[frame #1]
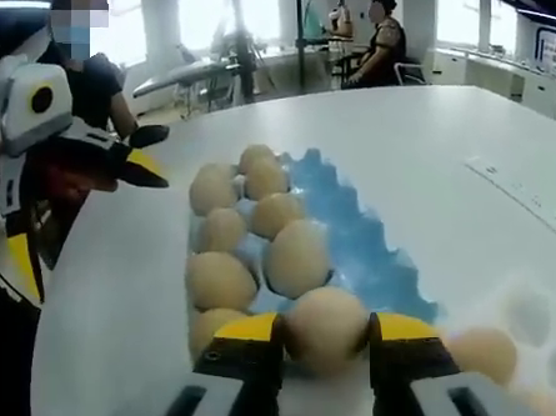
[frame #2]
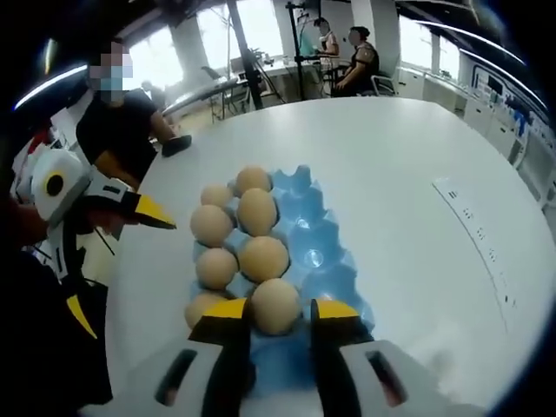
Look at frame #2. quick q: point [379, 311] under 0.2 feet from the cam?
No

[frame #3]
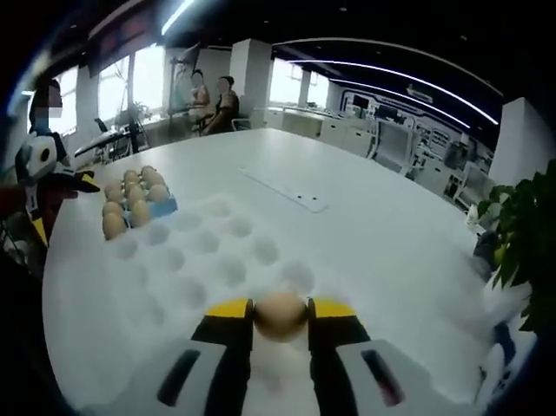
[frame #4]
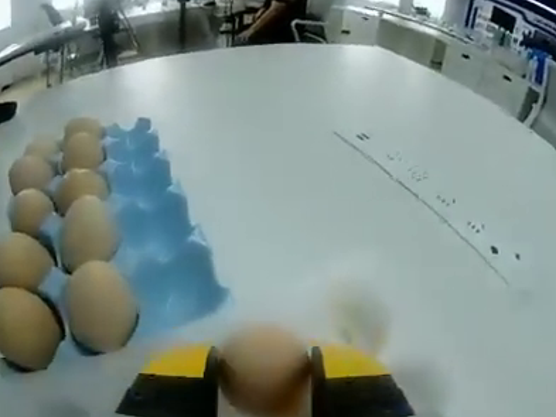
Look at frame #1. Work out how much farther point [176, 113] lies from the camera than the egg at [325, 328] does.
Roughly 11 feet farther from the camera.

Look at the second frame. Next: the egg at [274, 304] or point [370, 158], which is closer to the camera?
The egg at [274, 304] is the nearer one.

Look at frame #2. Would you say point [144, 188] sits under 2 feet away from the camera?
Yes

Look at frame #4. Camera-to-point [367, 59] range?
Looks like 2 feet.

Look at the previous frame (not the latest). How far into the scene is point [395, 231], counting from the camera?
About 1 foot.

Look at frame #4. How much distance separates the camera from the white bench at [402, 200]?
Looks like 1 foot.

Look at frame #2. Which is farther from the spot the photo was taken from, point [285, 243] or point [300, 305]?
Point [285, 243] is more distant.

